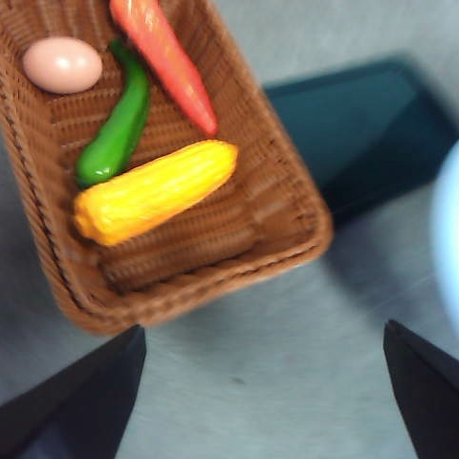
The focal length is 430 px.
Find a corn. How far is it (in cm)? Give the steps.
Pixel: (154, 191)
Edge pixels: (77, 227), (237, 158)
Span in the image = sqrt((237 - 77)**2 + (227 - 158)**2) = 174 px
True span ~ 13.4 cm
Distance from the camera = focal length * true span / span in the image = 430 * 13.4 / 174 = 33.1 cm
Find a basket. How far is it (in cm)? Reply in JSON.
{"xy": [278, 182], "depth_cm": 35.5}
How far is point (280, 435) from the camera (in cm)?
32.0
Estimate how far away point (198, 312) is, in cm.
34.2
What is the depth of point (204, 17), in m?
0.406
